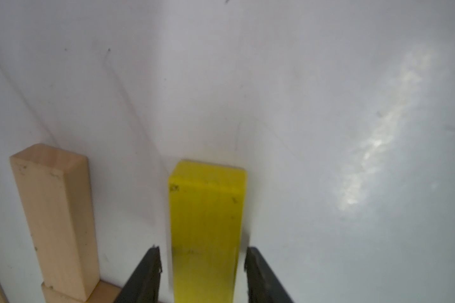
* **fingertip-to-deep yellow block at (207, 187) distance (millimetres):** 40
